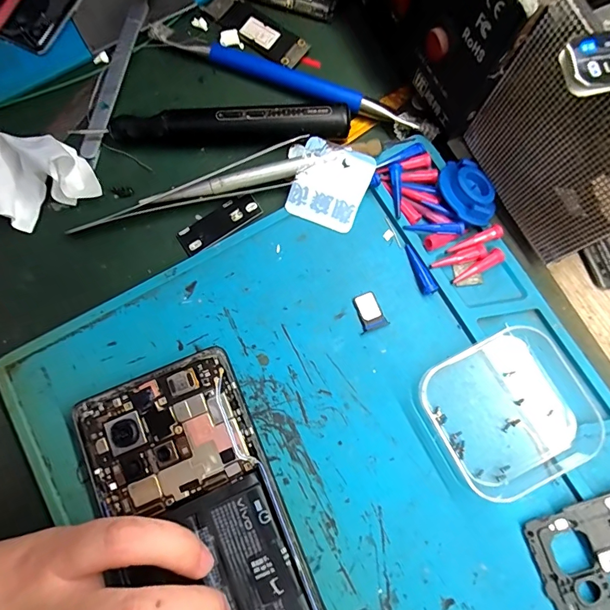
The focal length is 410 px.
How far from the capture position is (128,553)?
0.483ft

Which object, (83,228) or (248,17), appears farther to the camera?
(248,17)

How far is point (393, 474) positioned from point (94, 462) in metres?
0.135

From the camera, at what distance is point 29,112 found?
0.229 metres

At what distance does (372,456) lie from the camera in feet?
0.619

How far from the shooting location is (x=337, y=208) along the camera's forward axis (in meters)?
0.208

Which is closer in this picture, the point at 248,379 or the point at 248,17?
the point at 248,379

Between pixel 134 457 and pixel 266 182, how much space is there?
14.7cm

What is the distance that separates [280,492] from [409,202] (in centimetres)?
15.4

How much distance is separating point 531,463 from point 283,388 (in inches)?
4.61

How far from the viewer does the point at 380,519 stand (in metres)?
0.183

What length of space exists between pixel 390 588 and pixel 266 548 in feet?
0.188

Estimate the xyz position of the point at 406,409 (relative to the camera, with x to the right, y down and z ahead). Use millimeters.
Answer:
(48, 50, 193)

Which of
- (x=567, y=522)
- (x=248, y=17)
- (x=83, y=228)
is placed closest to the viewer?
(x=567, y=522)

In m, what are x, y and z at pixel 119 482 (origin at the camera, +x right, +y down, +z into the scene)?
(-0.082, 0.079, 0.181)

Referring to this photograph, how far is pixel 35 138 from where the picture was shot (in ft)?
0.693

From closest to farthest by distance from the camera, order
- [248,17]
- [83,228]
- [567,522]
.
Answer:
1. [567,522]
2. [83,228]
3. [248,17]

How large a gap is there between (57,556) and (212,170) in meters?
0.175

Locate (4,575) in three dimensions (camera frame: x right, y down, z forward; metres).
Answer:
(-0.112, 0.101, 0.152)

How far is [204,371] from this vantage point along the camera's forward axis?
7.51 inches

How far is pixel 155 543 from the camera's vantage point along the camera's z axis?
0.151 m

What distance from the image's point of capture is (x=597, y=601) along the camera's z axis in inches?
6.76

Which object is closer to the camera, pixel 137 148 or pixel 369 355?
pixel 369 355
